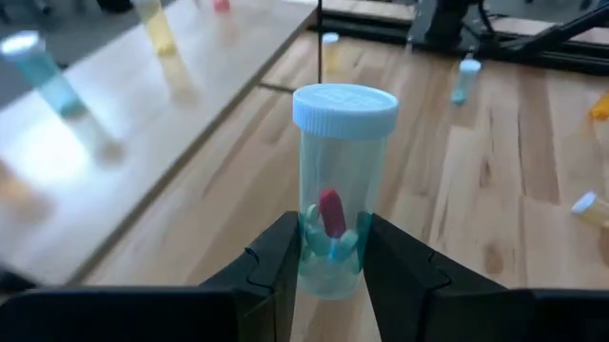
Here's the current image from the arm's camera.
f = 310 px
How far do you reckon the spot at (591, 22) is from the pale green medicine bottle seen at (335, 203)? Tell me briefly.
Approximately 60.7 centimetres.
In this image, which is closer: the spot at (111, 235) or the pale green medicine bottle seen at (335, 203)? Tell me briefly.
The pale green medicine bottle seen at (335, 203) is in front.
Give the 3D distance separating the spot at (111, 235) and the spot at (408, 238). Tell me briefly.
My estimate is 19.0 centimetres.
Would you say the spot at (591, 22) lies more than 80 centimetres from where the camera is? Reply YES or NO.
NO
